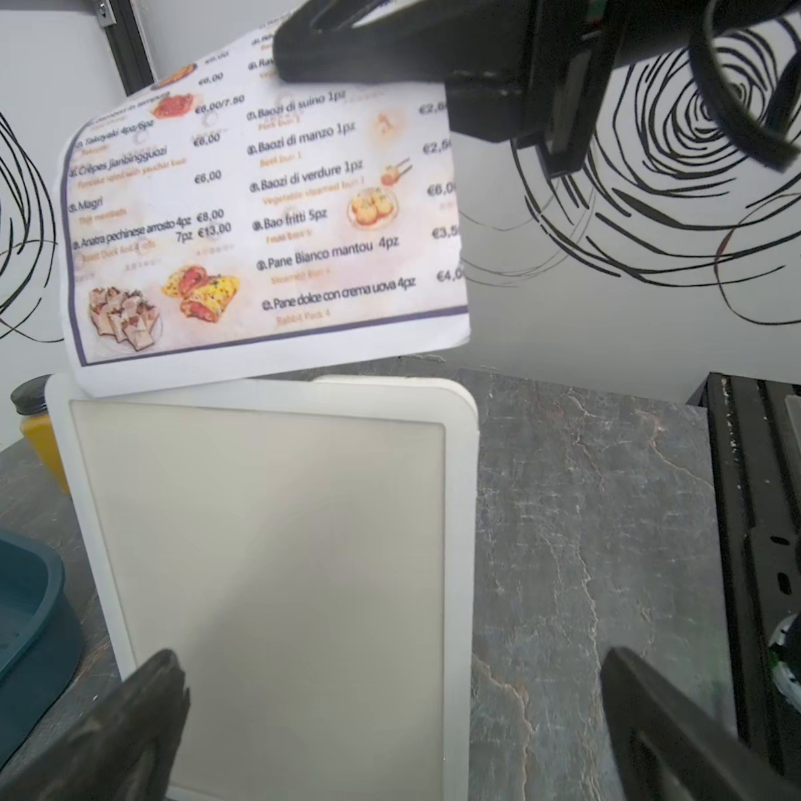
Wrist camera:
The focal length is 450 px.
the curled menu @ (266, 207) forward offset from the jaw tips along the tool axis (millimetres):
91
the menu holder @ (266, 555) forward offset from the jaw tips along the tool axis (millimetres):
64
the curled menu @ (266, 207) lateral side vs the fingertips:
left
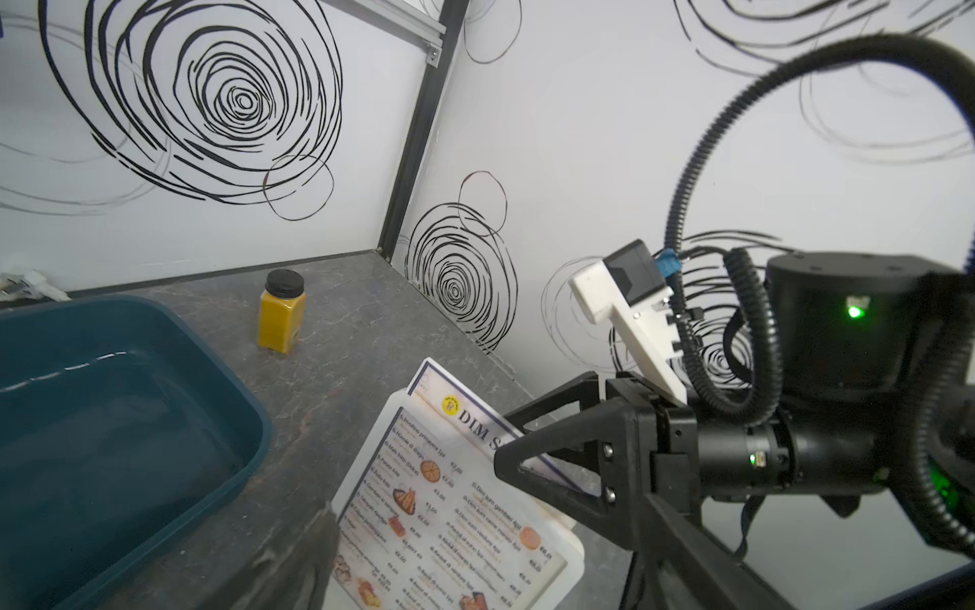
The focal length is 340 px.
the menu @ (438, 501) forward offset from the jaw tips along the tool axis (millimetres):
96
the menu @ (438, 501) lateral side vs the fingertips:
left
